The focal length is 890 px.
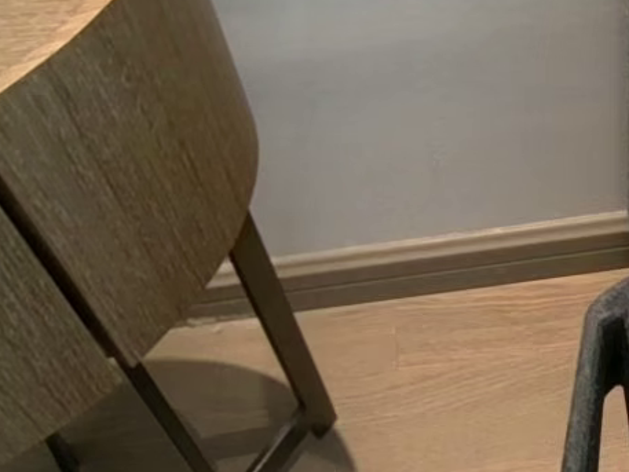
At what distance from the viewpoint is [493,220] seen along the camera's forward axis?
960 millimetres

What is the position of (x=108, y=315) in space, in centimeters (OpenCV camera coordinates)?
(-9.3, 3.8, 44.3)

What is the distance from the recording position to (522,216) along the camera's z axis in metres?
0.951

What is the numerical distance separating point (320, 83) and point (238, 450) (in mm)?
407

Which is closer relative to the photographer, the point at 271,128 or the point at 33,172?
the point at 33,172

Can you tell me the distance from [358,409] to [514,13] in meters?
0.462

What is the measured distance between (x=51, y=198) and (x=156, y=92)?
0.066 m

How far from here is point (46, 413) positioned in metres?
0.438

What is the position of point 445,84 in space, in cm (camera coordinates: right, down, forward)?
(12.2, -14.1, 82.7)

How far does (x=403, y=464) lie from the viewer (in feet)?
3.007

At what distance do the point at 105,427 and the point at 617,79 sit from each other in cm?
65.3

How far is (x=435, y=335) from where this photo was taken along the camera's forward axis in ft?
3.399

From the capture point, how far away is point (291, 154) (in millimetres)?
914

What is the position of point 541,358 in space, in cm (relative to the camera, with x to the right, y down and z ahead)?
(25.6, 13.8, 97.5)

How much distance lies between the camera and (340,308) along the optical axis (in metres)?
1.099

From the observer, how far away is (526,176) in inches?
35.67

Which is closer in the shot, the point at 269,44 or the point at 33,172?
the point at 33,172

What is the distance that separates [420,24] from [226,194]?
0.362 m

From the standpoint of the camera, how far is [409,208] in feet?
3.135

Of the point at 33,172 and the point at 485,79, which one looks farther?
the point at 485,79

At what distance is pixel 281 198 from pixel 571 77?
32.9cm
